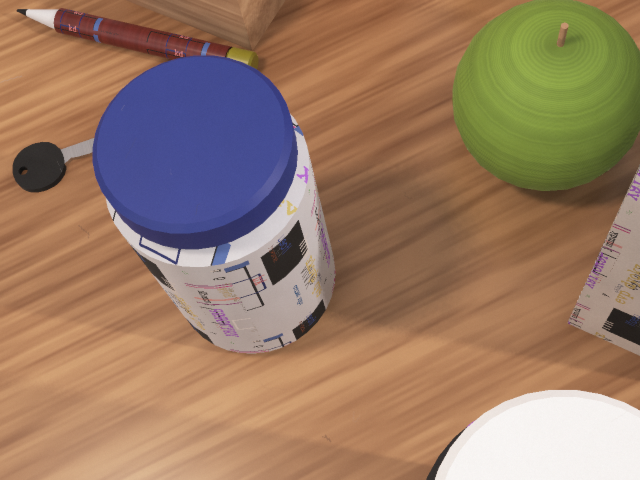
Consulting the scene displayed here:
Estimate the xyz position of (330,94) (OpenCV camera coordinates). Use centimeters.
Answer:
(0.5, -6.3, 38.5)

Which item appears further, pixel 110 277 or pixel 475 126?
pixel 110 277

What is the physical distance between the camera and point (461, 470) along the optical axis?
0.177 metres

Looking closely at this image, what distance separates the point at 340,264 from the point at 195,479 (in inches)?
3.86

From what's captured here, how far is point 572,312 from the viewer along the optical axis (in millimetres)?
322

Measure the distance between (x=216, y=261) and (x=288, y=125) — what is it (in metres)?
0.044

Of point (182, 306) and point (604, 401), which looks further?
point (182, 306)

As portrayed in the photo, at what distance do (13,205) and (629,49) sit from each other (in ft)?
0.829

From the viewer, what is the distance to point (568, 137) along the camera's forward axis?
12.06 inches

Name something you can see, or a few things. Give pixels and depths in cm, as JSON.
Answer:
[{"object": "jar", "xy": [218, 200], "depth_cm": 24.1}, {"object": "marker", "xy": [134, 36], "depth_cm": 39.5}]

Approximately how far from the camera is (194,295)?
0.281m

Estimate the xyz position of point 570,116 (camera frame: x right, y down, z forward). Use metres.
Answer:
(0.085, -0.042, 0.303)

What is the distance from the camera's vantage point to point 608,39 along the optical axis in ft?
1.013

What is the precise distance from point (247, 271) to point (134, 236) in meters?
0.034

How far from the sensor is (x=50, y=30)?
16.34 inches

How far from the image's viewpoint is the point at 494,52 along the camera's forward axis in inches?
12.38

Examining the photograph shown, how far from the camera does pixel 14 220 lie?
1.236 feet

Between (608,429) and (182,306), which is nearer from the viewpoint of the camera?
(608,429)
